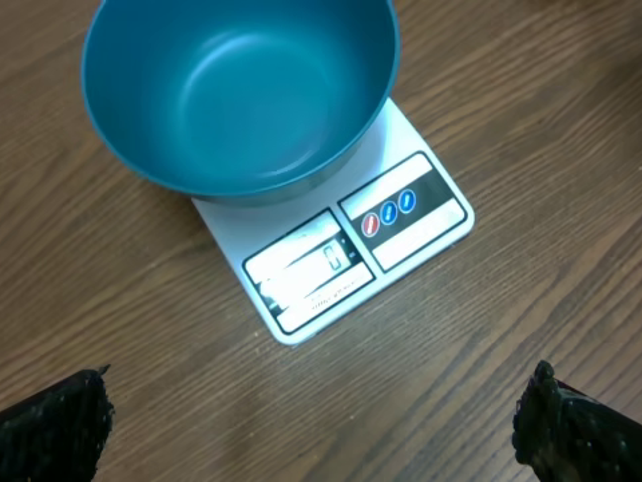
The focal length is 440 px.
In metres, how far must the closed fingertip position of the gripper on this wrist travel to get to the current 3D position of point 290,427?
0.194

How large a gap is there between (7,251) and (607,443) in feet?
1.212

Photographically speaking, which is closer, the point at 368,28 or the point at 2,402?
the point at 368,28

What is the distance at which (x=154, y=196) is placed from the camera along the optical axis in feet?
1.045

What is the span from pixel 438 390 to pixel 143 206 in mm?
239

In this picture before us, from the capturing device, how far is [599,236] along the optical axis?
28.9 cm

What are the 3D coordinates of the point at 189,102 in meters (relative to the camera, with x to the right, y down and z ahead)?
(-0.087, -0.092, 0.288)

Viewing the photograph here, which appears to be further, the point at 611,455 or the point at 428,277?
the point at 428,277

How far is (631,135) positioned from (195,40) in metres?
0.310

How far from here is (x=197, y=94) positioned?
290 mm

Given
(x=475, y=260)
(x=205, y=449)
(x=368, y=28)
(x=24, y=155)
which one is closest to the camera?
(x=368, y=28)

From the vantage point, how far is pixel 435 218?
283 millimetres

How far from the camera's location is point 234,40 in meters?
0.294

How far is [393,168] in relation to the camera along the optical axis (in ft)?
0.945

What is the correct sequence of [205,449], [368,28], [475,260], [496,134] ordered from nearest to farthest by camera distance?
[368,28] < [205,449] < [475,260] < [496,134]

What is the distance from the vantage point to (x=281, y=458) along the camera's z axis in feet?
0.871

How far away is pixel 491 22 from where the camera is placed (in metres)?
0.339

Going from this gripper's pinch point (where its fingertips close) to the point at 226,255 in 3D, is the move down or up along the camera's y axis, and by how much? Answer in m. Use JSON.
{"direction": "up", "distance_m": 0.025}

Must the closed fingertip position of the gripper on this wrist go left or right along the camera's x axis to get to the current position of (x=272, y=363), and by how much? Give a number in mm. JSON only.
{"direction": "left", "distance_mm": 31}

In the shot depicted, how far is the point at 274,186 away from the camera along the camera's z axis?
203 millimetres

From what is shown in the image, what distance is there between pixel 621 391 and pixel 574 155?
0.158 m

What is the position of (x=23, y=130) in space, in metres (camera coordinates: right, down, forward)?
(-0.236, -0.087, 0.342)

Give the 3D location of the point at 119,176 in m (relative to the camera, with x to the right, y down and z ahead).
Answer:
(-0.151, -0.049, 0.325)

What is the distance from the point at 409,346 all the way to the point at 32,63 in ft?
1.231

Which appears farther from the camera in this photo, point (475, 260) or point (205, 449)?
point (475, 260)

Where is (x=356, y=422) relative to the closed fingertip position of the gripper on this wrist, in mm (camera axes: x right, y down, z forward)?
(23, 78, 173)

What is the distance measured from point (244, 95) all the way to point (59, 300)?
0.191 m
